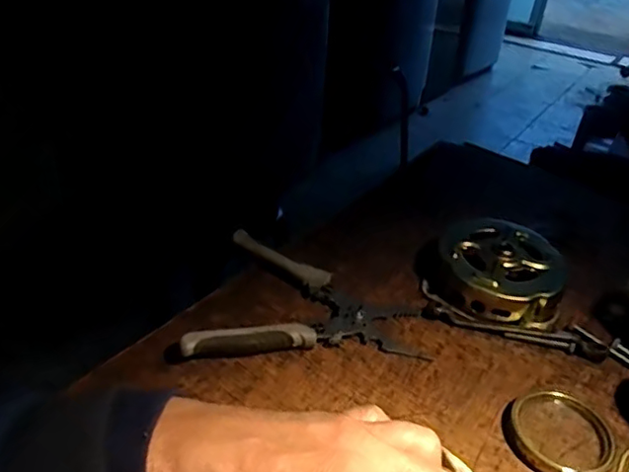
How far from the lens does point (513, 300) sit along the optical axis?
0.462 m

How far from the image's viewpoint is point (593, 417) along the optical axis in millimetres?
401

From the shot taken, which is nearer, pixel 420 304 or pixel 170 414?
pixel 170 414

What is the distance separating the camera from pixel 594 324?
0.489 metres

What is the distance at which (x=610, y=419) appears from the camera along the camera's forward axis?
1.339ft

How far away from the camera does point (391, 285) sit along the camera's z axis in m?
0.506

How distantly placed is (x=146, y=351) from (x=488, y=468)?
251 mm

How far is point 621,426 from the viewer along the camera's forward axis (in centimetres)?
40.5

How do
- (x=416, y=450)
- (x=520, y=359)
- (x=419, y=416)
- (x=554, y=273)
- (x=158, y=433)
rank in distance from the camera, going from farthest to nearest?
(x=554, y=273) → (x=520, y=359) → (x=419, y=416) → (x=416, y=450) → (x=158, y=433)

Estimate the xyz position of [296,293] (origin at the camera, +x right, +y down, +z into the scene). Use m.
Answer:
(-0.015, 0.049, 0.490)

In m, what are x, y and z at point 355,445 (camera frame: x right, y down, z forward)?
(0.017, 0.089, 0.244)

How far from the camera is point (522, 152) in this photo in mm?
2615

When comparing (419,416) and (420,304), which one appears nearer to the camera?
(419,416)

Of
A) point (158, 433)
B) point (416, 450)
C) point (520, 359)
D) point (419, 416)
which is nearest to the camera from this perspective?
point (158, 433)

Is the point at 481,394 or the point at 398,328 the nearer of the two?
the point at 481,394

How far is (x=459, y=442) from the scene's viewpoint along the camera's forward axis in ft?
1.265

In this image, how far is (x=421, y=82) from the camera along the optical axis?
9.365 ft

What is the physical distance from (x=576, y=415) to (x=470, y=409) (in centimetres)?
7.4

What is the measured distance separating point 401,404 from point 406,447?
14.2cm

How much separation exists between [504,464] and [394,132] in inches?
86.04

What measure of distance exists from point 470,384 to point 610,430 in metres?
0.096

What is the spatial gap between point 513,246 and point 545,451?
0.182 meters

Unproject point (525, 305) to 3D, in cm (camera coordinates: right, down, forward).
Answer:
(17.0, 5.6, 46.5)
